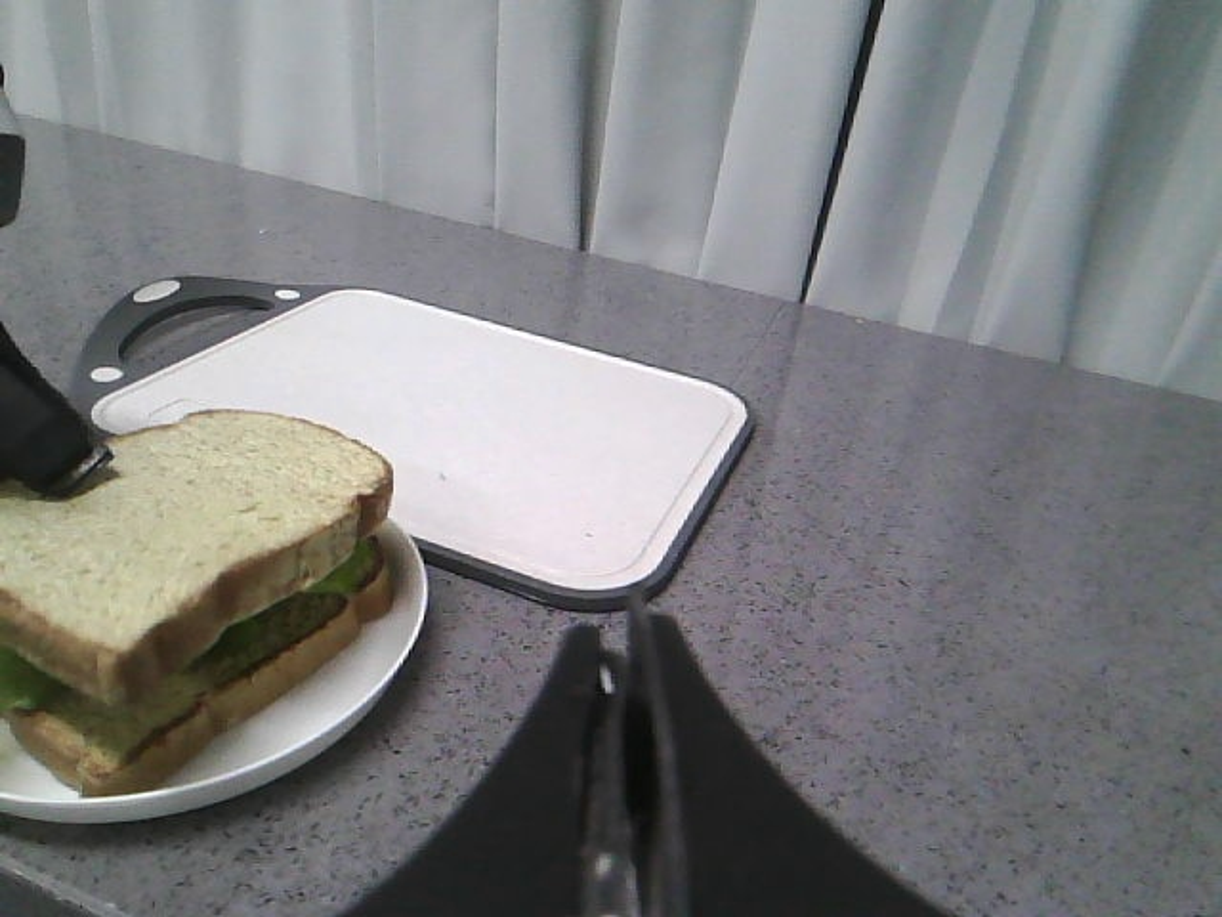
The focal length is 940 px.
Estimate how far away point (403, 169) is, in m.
0.86
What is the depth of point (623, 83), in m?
0.76
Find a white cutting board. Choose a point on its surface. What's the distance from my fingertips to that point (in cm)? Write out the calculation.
Where the fingertips would meet: pixel (629, 694), depth ≈ 11.7 cm
White cutting board: pixel (495, 430), depth ≈ 51.8 cm
Forward = object depth - fingertip depth = 51.8 - 11.7 = 40.1 cm
Right of the fingertips ≈ -6.4 cm
Down from the fingertips ≈ -3.5 cm
Total distance = sqrt(forward^2 + right^2 + down^2) = sqrt(40.1^2 + (-6.4)^2 + (-3.5)^2) = 40.8 cm
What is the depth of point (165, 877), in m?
0.27
